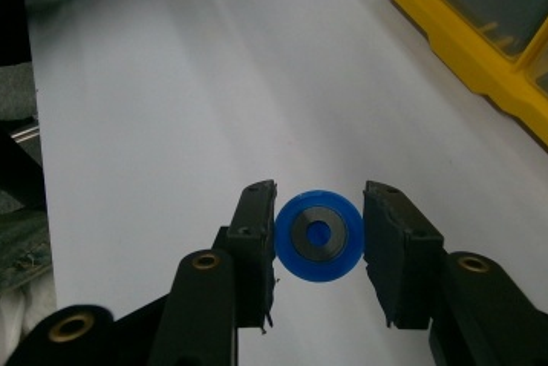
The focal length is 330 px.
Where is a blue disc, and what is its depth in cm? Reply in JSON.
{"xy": [319, 222], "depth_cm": 8.8}
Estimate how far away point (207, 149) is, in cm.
23.3
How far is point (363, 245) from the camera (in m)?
0.086
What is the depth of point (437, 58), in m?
0.246
